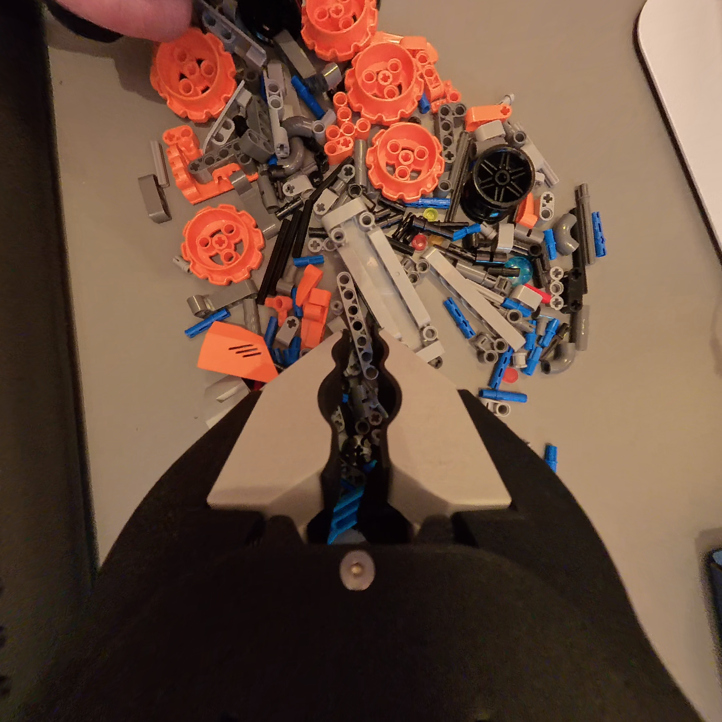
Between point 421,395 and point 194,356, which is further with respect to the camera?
point 194,356

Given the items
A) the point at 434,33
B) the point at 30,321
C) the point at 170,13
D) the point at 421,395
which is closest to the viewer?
the point at 421,395

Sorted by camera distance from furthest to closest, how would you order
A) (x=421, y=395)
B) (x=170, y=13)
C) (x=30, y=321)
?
(x=30, y=321) > (x=170, y=13) > (x=421, y=395)

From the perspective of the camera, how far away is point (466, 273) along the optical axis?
15.7cm

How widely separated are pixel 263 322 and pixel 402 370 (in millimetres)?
92

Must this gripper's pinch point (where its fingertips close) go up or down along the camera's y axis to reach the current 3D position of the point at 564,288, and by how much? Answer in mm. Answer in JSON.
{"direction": "up", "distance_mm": 24}

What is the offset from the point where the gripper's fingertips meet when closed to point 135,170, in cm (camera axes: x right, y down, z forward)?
(-12.0, -8.6, 0.8)

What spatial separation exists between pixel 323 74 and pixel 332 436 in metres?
0.16

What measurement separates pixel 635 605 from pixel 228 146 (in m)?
0.32

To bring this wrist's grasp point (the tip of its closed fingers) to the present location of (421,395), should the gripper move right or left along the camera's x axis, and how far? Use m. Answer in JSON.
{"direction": "right", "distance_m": 0.018}

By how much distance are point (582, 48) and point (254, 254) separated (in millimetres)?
215

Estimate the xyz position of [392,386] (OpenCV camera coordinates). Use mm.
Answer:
(10, 8, 100)

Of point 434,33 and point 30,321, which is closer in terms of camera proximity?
point 30,321

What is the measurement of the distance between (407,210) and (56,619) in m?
0.26

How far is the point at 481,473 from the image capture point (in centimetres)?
6.9

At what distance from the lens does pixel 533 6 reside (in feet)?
0.55

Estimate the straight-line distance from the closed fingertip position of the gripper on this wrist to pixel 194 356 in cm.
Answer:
8.9

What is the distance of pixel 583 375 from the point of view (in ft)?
0.54

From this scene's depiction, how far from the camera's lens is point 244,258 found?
149 mm

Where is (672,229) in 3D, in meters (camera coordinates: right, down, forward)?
(0.173, -0.073, 0.168)

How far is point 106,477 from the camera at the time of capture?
156mm

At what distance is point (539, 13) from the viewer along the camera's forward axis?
0.553ft

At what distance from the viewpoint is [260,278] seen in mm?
162

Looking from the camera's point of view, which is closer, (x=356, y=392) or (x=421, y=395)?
(x=421, y=395)

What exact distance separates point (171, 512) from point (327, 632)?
3.9 centimetres

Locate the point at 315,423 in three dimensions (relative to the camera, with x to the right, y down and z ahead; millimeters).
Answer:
(-12, 17, 82)

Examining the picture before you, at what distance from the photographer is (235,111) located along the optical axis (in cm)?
15.8
